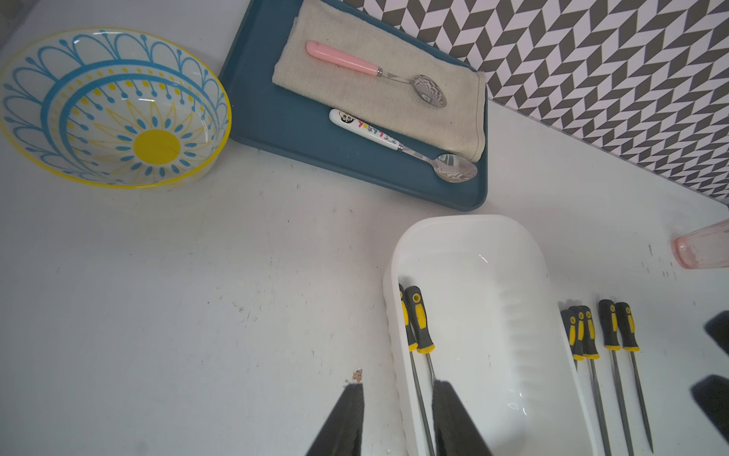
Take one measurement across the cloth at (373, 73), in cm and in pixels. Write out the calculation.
True size: about 27.5 cm
Edges: (288, 38), (483, 119)
Size in pixels = sqrt((483 - 288)^2 + (119 - 38)^2) = 211 px
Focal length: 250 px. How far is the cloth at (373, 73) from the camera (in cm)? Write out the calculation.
Distance from the camera = focal length * true size / size in pixels = 250 * 27.5 / 211 = 32.6 cm
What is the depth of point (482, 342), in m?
0.290
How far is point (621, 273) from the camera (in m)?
0.413
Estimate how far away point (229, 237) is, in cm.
24.1
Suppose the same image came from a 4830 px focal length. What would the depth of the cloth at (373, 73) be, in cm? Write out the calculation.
Distance from the camera = focal length * true size / size in pixels = 4830 * 27.5 / 211 = 629.5 cm
